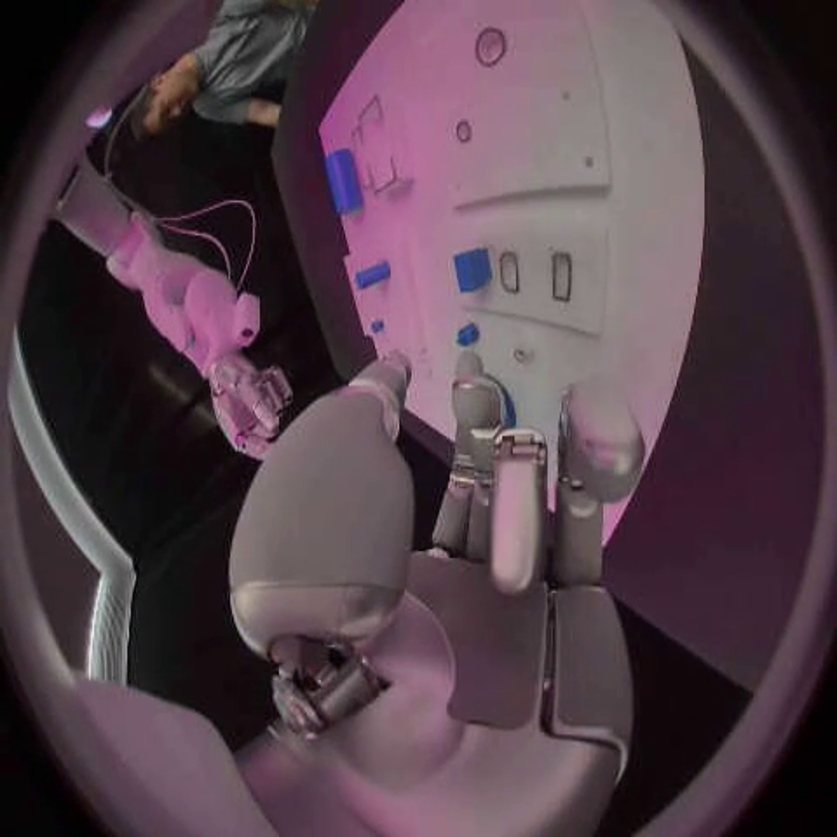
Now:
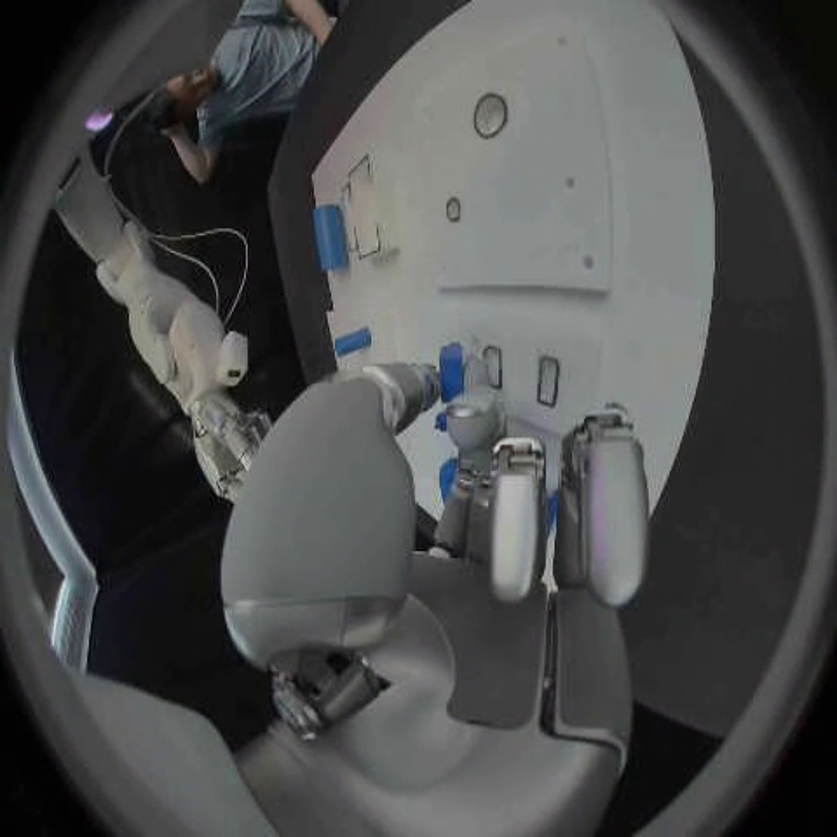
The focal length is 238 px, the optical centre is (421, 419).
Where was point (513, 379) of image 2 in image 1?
[529, 279]
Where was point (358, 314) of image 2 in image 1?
[376, 247]
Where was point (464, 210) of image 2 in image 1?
[474, 130]
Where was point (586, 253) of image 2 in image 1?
[586, 154]
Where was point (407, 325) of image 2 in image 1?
[424, 248]
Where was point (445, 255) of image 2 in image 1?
[458, 174]
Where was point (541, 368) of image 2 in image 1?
[554, 265]
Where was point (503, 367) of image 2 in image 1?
[519, 270]
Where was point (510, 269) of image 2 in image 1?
[518, 177]
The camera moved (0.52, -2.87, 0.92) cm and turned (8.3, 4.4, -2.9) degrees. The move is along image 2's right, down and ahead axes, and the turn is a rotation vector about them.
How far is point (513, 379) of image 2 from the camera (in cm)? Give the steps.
Match in image 1: (529, 279)
Lens distortion: too large to triangulate
Depth by eye: about 13.9 cm
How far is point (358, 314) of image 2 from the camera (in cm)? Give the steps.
Match in image 1: (376, 247)
Lens distortion: too large to triangulate
Depth by eye: about 25.1 cm
